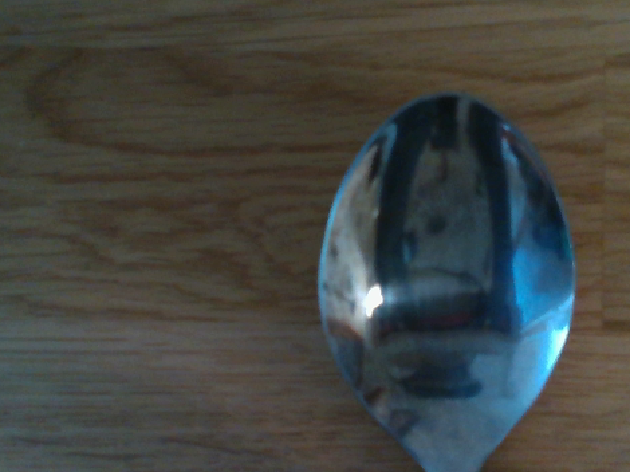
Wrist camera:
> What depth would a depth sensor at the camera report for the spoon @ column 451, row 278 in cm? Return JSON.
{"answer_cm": 12.0}
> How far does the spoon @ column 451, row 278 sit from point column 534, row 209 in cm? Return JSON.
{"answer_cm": 1.7}
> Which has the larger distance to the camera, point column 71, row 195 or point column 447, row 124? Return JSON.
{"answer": "point column 71, row 195"}
